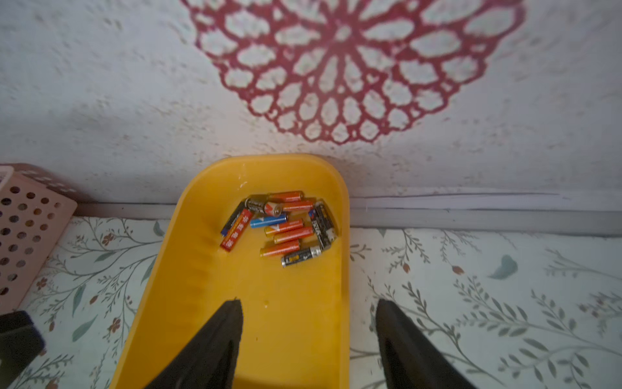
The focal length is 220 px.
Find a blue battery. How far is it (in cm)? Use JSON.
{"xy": [260, 222], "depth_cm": 25.1}
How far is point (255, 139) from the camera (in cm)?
19.9
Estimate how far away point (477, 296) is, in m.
0.187
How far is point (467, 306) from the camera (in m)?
0.186
